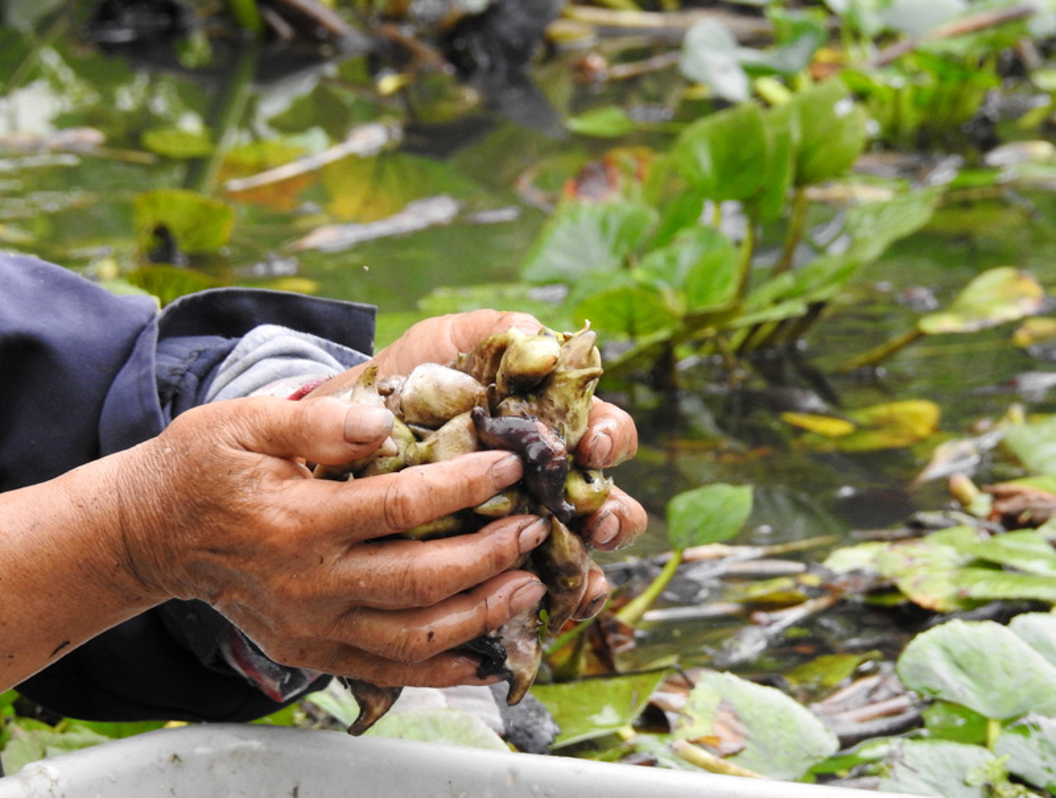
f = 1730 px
Find the depth of the green leaf at (755, 726). Answer in inches. Number only. Answer: 28.5
dist the plant stem at (792, 234) to the green leaf at (755, 726), in inches? Number only. Answer: 25.2
